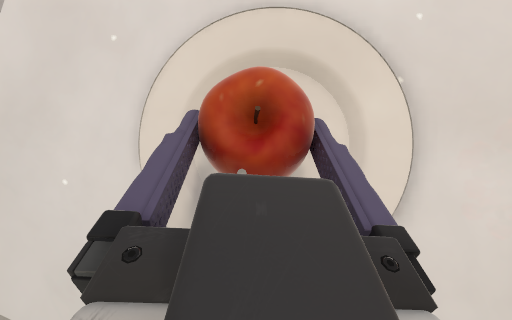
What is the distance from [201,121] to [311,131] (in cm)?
6.6

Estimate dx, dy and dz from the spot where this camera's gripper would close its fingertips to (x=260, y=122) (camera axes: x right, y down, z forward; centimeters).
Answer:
(0.3, 0.4, -3.5)

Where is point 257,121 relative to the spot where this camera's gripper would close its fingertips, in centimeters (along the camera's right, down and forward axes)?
(0.1, 0.4, -3.6)

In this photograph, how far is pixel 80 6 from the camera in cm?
26.0

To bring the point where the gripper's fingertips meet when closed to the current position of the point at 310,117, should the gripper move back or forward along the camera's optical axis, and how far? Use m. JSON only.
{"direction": "back", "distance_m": 0.037}

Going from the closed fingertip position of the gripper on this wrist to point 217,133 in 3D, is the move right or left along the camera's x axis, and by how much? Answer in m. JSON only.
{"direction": "left", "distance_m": 0.021}

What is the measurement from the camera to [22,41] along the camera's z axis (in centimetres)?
26.7

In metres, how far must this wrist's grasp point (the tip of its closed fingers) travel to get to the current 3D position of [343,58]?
0.121

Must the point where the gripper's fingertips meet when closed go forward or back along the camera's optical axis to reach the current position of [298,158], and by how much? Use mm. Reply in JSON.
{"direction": "back", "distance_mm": 36}

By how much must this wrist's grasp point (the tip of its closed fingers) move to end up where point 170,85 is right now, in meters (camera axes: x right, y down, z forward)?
(-0.089, -0.051, 0.063)

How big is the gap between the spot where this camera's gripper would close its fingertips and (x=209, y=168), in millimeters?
95

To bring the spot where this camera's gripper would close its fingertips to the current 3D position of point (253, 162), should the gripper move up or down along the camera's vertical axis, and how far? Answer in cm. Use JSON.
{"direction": "down", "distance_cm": 2.8}

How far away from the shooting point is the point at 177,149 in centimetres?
11.5

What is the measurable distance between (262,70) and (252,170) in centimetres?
5.8

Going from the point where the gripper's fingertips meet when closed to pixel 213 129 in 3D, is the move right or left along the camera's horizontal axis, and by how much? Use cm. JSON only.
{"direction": "left", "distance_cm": 2.4}

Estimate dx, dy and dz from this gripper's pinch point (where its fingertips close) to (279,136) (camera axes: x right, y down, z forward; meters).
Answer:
(0.013, 0.014, -0.048)

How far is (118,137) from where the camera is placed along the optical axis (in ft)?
0.835

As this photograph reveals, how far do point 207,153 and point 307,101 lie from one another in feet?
0.220

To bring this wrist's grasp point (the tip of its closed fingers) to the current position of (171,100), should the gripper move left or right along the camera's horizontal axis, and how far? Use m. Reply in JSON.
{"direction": "left", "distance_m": 0.088}

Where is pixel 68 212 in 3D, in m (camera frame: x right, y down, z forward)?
(-0.220, 0.061, 0.259)
